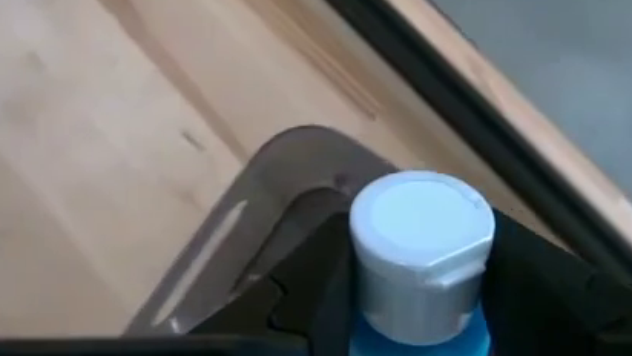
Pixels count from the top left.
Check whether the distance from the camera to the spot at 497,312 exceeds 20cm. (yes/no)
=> no
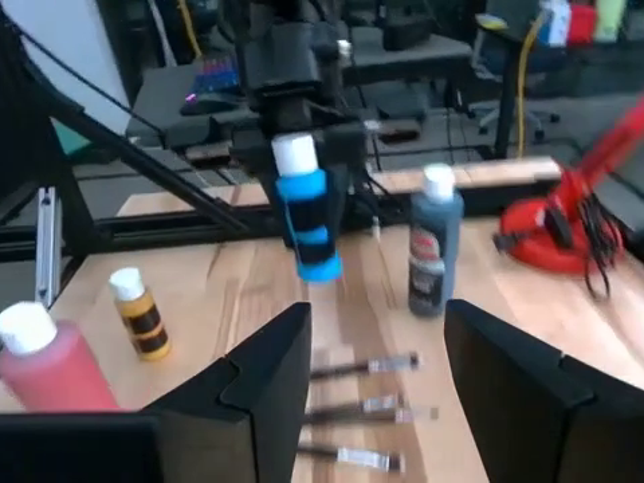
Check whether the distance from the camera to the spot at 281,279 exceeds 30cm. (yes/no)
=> yes
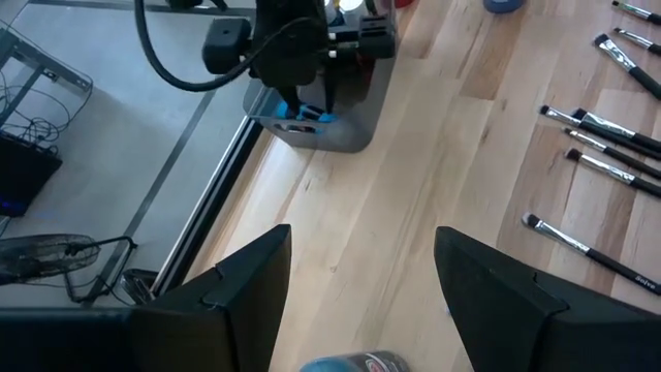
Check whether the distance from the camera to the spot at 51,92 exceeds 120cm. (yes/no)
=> yes
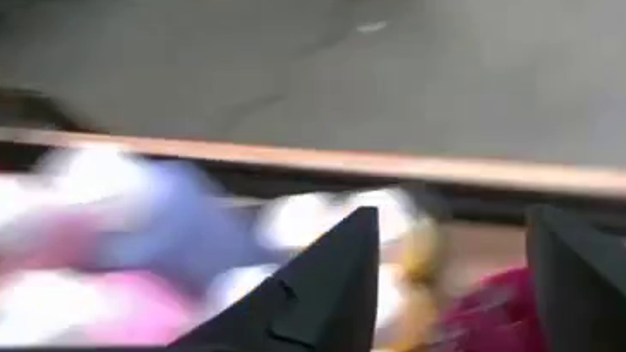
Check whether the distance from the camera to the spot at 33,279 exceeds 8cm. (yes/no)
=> yes
